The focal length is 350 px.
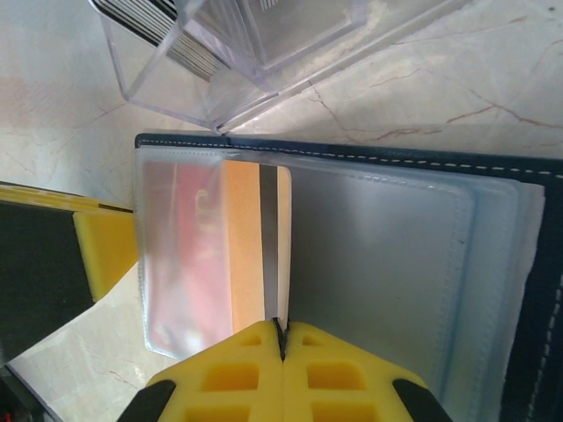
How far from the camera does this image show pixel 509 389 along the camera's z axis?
0.081 meters

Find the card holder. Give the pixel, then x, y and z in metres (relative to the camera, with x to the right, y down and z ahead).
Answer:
(353, 155), at (0.021, -0.016, 0.097)

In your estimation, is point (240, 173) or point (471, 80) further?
point (240, 173)

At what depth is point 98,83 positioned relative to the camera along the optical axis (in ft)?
0.570

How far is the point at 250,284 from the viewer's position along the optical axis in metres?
0.121

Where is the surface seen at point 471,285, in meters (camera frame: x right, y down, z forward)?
(0.046, 0.018, 0.082)

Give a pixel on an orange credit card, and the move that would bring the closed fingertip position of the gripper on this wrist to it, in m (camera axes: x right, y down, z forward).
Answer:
(245, 255), offset (-0.012, -0.020, 0.028)

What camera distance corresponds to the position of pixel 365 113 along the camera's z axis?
95 millimetres

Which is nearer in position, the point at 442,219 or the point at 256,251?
the point at 442,219

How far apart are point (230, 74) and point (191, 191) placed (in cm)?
4.5

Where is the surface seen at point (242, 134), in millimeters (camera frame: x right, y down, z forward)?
(-12, -28, 122)

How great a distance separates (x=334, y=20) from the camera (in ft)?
0.313

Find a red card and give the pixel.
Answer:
[181, 245]

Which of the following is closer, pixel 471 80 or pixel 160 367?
pixel 471 80

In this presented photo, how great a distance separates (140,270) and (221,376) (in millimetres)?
100

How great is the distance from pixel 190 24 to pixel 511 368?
0.102 meters

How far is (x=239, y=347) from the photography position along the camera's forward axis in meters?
0.075

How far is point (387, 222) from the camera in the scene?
92 mm

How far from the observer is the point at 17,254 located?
0.114m

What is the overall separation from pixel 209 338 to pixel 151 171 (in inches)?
2.81
